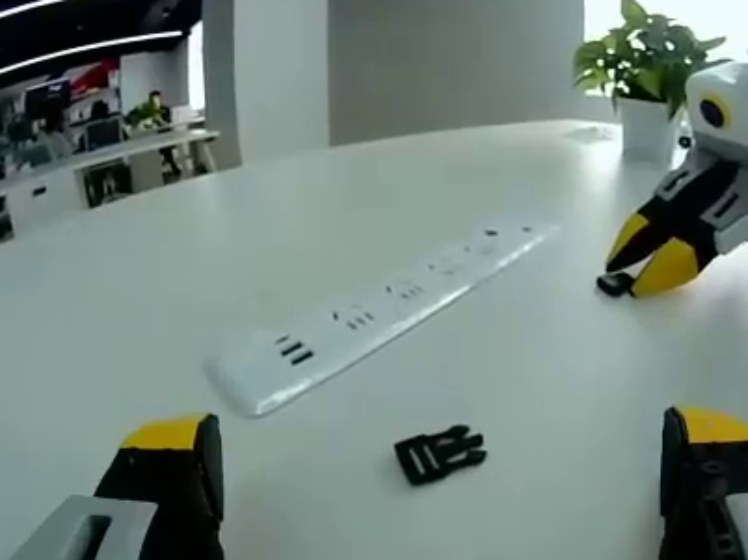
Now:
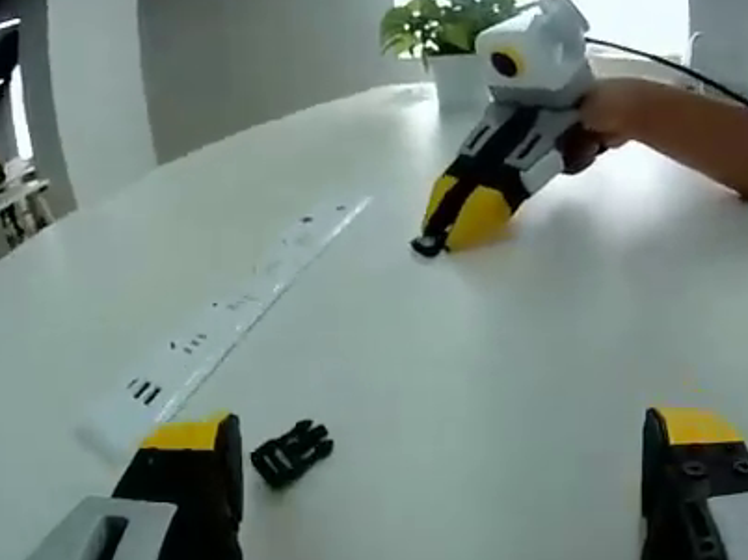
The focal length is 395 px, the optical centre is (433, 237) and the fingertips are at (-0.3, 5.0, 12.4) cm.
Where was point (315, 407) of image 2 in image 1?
[474, 412]
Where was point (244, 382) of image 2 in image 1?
[405, 370]
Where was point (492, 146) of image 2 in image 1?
[687, 194]
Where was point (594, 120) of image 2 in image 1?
out of view
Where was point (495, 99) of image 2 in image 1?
[699, 146]
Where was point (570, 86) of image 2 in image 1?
out of view
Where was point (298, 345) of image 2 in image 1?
[469, 350]
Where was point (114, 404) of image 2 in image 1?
[255, 352]
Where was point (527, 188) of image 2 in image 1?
[717, 250]
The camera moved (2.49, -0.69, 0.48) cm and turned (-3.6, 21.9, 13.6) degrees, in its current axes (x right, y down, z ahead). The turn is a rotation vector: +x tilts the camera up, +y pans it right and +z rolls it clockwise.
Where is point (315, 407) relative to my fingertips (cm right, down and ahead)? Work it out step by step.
In image 1: (474, 412)
Lens distortion: too large to triangulate
Depth ~ 15.5 cm
Right of the camera ~ -5.1 cm
Down from the camera ~ 7.4 cm
From the fingertips = (right, down, depth) - fingertips = (-5.1, 7.4, 15.5) - (-0.3, 5.0, 12.4) = (-4.8, 2.4, 3.1) cm
Between the fingers? no
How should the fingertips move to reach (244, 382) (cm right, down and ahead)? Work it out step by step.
In image 1: (405, 370)
Lens distortion: too large to triangulate
Depth ~ 16.8 cm
Right of the camera ~ -9.2 cm
Down from the camera ~ 7.1 cm
From the fingertips = (right, down, depth) - fingertips = (-9.2, 7.1, 16.8) - (-0.3, 5.0, 12.4) = (-8.9, 2.1, 4.4) cm
Between the fingers? no
